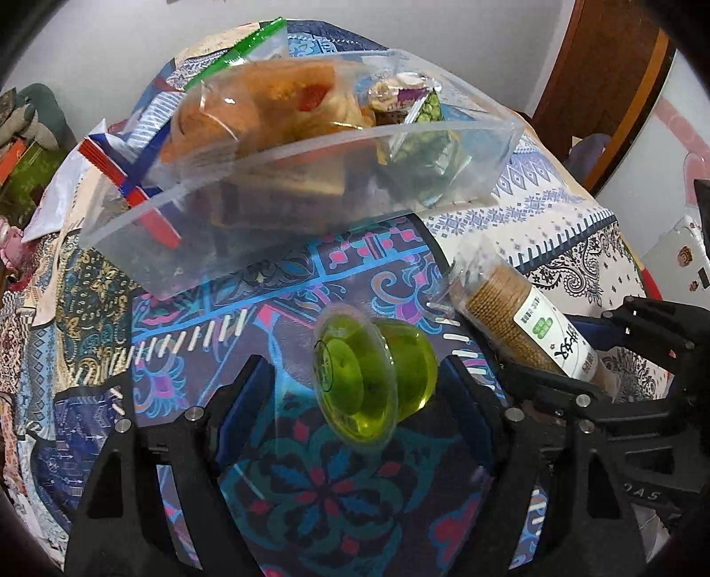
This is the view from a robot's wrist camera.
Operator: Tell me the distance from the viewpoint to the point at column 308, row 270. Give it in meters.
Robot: 0.151
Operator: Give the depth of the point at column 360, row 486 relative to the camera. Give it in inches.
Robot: 3.8
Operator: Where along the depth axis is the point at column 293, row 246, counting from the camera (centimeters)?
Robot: 15.6
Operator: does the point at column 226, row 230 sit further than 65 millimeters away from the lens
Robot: yes
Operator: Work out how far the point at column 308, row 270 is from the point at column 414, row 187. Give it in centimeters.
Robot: 7.9
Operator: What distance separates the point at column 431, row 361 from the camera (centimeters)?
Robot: 10.2
